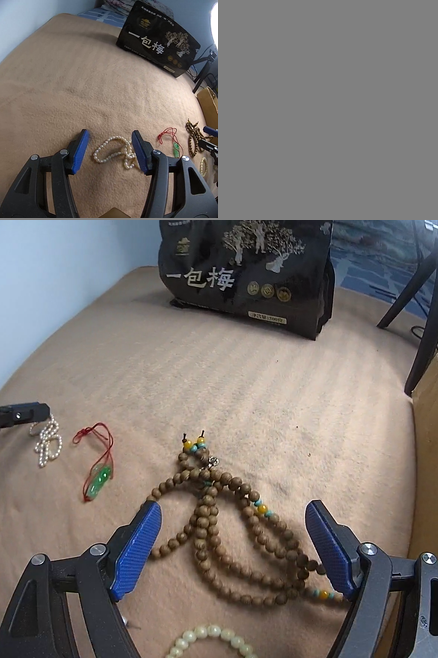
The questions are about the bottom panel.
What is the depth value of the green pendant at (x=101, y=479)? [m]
The camera is 0.158 metres from the green pendant at (x=101, y=479).
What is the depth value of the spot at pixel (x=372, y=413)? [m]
The camera is 0.158 metres from the spot at pixel (x=372, y=413).
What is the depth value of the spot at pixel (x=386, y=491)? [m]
The camera is 0.123 metres from the spot at pixel (x=386, y=491).
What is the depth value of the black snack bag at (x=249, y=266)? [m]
The camera is 0.196 metres from the black snack bag at (x=249, y=266).
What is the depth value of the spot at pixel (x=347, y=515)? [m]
The camera is 0.121 metres from the spot at pixel (x=347, y=515).
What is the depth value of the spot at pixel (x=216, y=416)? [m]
The camera is 0.176 metres from the spot at pixel (x=216, y=416).
